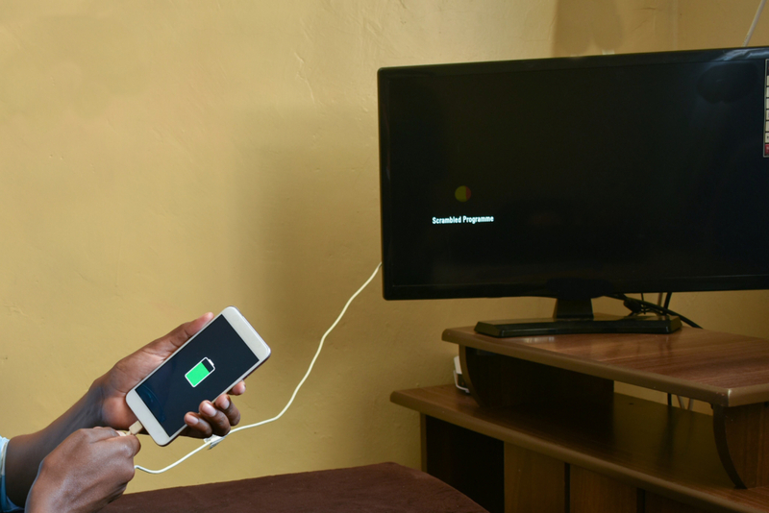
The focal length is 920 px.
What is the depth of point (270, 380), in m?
1.259
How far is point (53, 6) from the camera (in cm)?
114.5
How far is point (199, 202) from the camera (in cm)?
121.8
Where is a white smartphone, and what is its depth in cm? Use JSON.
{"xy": [197, 374], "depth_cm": 90.8}
